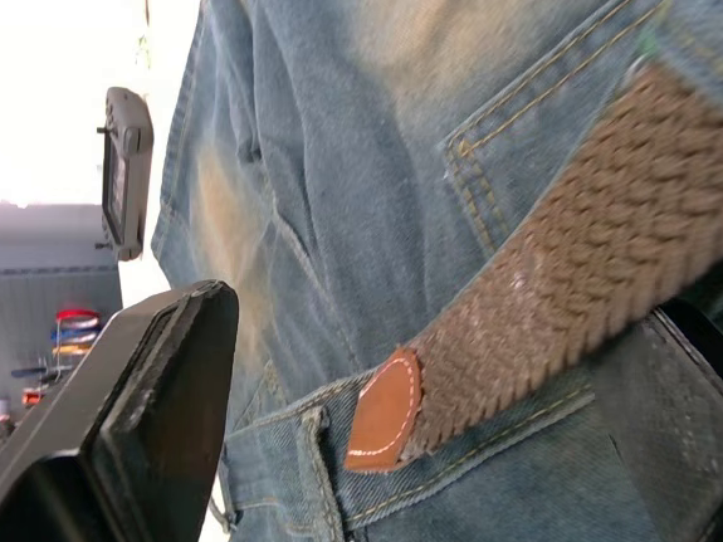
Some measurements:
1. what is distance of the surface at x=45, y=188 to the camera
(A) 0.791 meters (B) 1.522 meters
A
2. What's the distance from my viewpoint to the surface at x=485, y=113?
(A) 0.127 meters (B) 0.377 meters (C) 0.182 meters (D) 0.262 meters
A
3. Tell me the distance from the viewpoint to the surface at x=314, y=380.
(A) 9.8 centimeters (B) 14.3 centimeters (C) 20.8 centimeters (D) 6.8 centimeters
C
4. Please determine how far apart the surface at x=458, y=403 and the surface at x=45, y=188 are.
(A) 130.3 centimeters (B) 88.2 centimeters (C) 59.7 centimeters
B
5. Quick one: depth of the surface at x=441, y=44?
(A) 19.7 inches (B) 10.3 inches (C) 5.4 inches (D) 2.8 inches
C
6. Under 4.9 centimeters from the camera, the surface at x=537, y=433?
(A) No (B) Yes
A
